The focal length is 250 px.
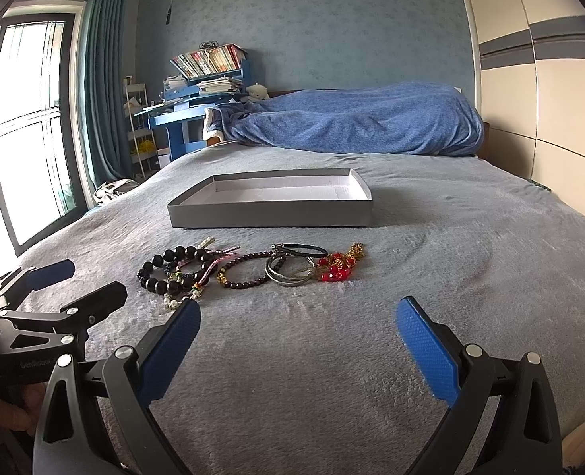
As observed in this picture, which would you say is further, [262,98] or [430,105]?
[262,98]

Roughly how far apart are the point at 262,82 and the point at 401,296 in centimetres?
200.7

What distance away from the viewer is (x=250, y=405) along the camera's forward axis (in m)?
0.114

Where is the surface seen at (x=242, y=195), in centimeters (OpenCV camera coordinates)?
(-9.7, -8.1, 46.3)

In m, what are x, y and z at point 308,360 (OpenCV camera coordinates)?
(0.010, 0.079, 0.143)

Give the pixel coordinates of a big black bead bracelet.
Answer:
(168, 281)

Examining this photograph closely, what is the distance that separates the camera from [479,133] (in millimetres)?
785

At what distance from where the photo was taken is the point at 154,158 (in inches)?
79.06

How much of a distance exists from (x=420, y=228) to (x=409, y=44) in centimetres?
195.3

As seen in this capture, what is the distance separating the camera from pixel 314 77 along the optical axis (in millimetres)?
1605

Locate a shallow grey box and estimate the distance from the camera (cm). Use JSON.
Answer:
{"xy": [271, 211], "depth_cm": 31.5}

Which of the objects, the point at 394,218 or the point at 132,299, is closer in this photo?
the point at 132,299

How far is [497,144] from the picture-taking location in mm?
1187

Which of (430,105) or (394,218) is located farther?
(430,105)

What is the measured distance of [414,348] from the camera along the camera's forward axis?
0.087 metres

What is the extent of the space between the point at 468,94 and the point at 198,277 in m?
2.294

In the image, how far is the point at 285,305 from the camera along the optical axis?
194 millimetres

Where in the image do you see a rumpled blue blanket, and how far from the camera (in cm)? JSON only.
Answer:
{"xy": [359, 120], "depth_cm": 101.0}

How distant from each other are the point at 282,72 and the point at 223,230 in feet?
6.008

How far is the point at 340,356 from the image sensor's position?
0.144 m
